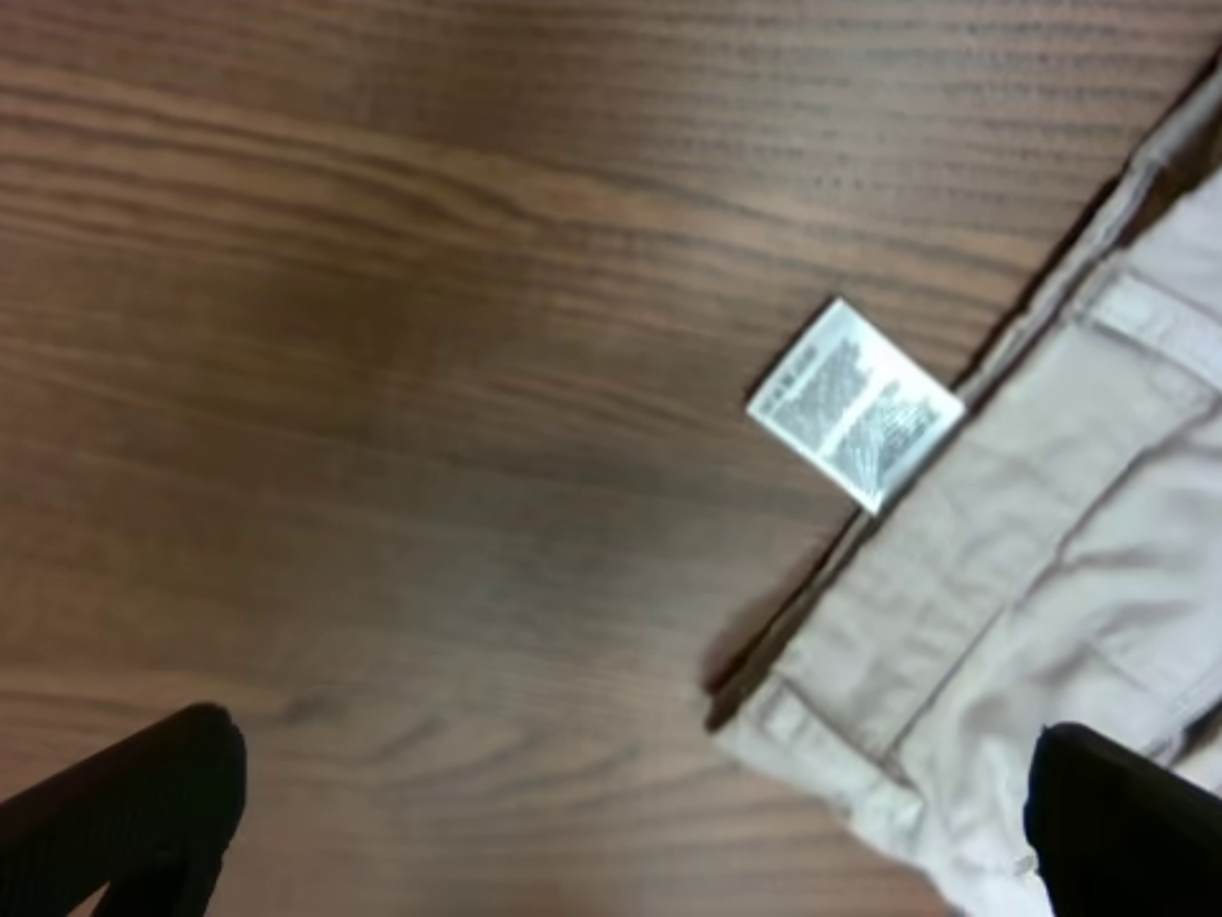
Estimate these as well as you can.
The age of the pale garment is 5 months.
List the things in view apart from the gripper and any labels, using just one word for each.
Clothing, table

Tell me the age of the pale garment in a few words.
5 months

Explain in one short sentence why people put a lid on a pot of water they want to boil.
A lid traps heat, so the water boils faster.

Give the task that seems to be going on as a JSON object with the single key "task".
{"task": "handling a garment on a wooden surface"}

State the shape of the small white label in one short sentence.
The label is roughly rectangular.

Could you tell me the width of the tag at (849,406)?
0.048 m.

